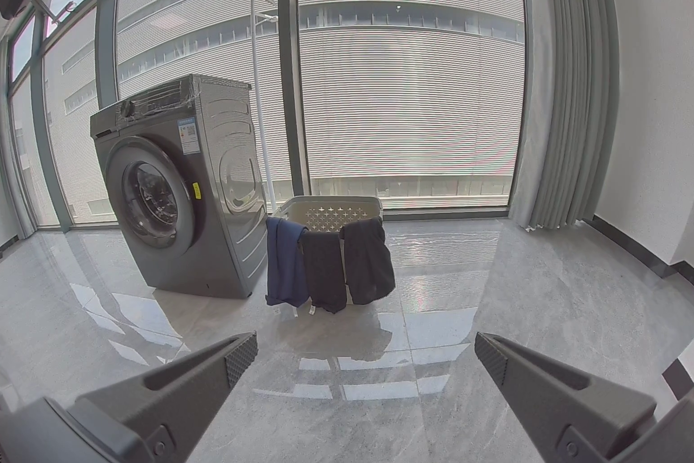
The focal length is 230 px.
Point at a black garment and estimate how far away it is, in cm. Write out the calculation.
Location: (370, 274)
Endpoints: (359, 220), (374, 300)
Size in pixels = √((374 - 359)² + (300 - 220)²) = 81 px
Actual size ≈ 24.9 cm
Depth = focal length · actual size / size in pixels = 230 · 24.9 / 81 = 70.7 cm
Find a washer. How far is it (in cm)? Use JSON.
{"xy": [175, 147], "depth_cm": 59.1}
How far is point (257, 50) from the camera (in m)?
1.09
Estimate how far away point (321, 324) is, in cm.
76.9
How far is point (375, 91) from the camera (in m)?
1.25
